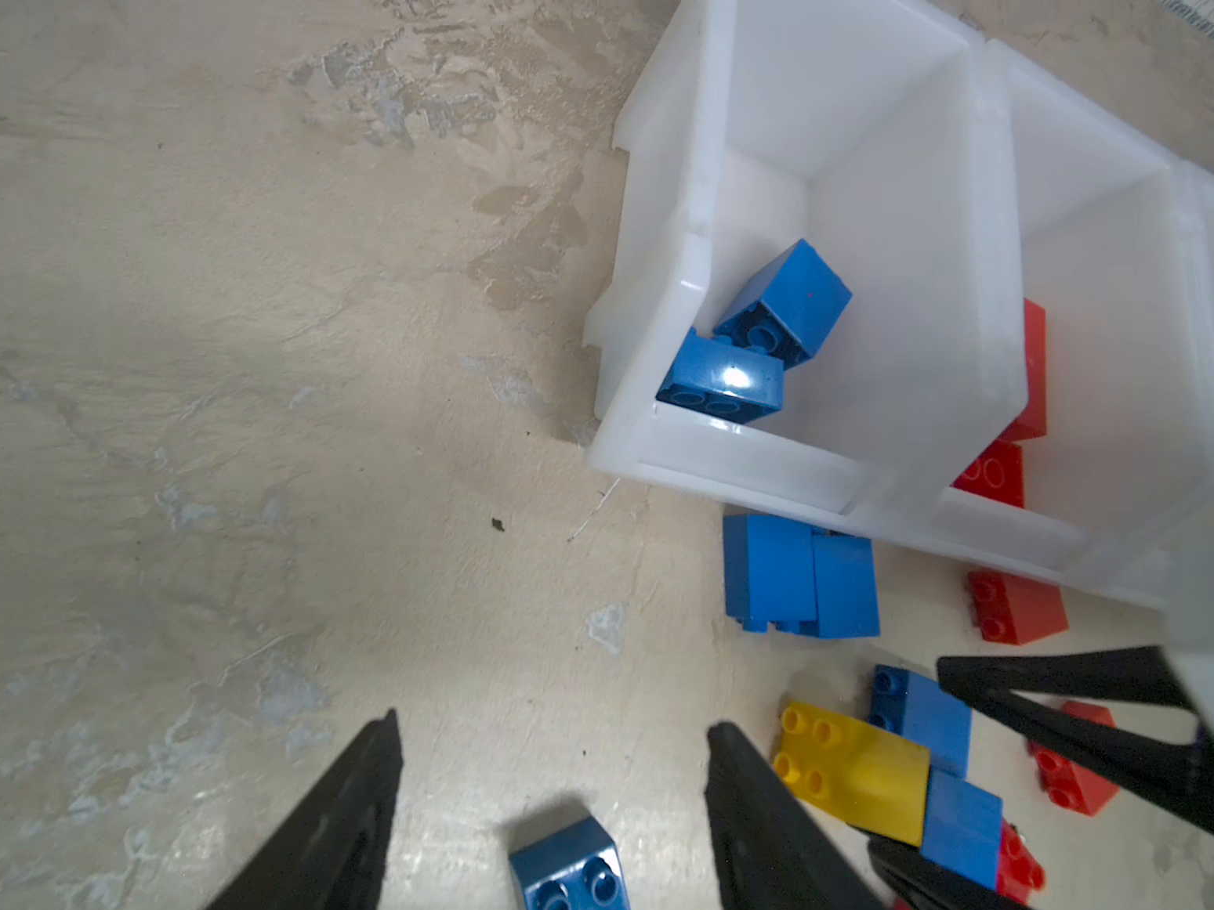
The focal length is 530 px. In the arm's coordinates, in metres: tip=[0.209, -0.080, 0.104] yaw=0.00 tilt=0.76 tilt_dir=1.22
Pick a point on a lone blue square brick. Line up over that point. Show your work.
Lone blue square brick: at (574, 887)
Where the gripper would land: (466, 683)
Gap right in the image ≈ 0.031 m
Gap up in the image ≈ -0.054 m
Image right, in the arm's axes = (cos(yaw), sin(yaw)) = (cos(0.00), sin(0.00)) = (1.000, 0.000)
Image up, in the arm's axes = (-sin(yaw), cos(yaw)) = (0.000, 1.000)
Move = gap right * image right + gap up * image up = 0.031 * (1.000, 0.000) + (-0.054) * (0.000, 1.000) = (0.031, -0.054) m
New position = tip + move = (0.209, -0.080) + (0.031, -0.054) = (0.240, -0.134) m
Distance to move = sqrt(0.031^2 + (-0.054)^2) = 0.062 m
Lined up before moving (within 0.02 m)? 0.062 >= 0.02, so no
